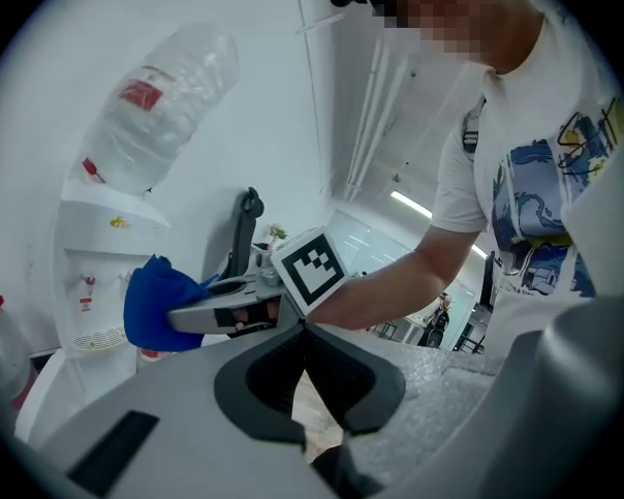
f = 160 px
> Guess how far point (418, 218) is from the lens. I need it in centimetres. Answer in JSON.
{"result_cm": 388.4}
> Find the distance between point (392, 198) and the camera. I need it in centimetres. Answer in JSON.
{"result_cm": 386.5}
> How far away from the viewer does point (194, 367) sit? I need it in centimetres. Answer in JSON.
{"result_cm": 4.8}
